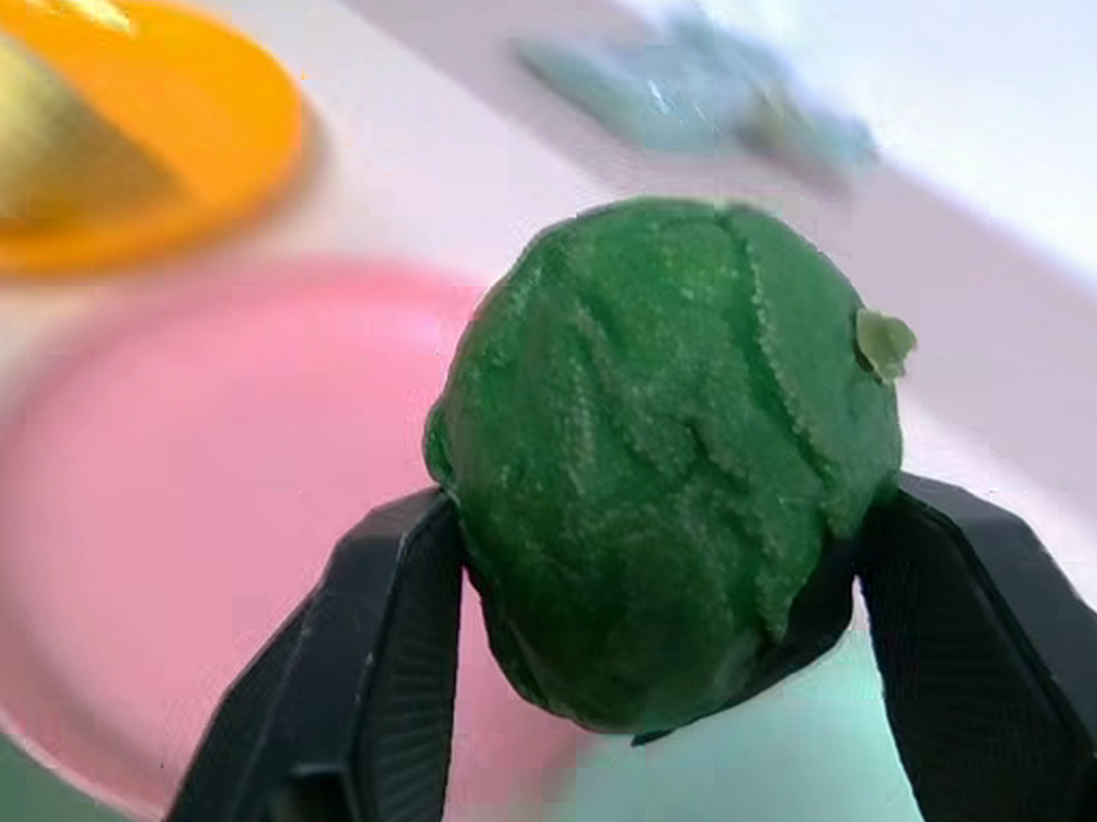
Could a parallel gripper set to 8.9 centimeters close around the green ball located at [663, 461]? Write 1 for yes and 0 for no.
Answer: 1
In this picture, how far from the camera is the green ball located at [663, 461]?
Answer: 77 millimeters
